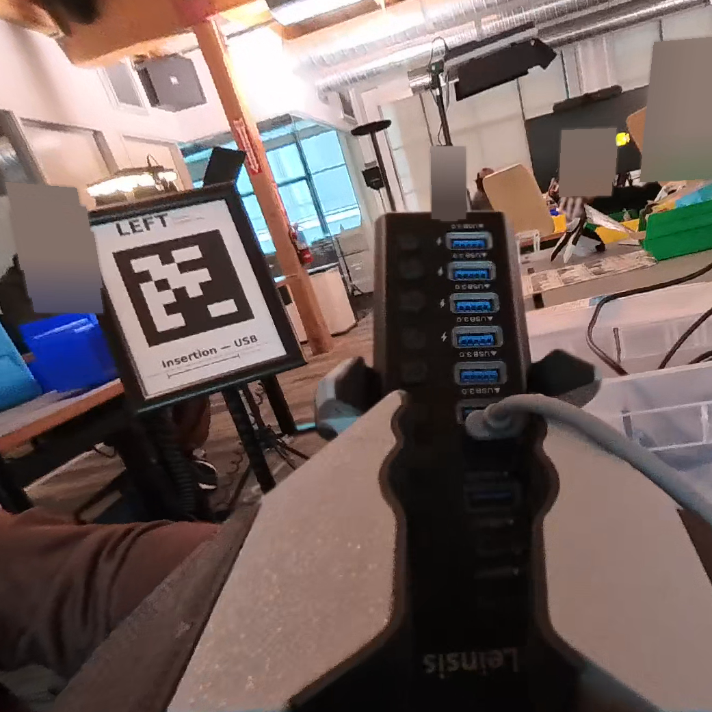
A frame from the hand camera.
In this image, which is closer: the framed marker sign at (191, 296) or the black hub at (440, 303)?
black hub
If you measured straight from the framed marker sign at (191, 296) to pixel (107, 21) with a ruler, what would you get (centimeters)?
561.0
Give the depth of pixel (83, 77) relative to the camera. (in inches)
231.3
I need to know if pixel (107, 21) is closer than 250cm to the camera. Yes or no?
No
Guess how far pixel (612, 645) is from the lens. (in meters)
0.060
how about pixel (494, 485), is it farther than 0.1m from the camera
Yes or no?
Yes
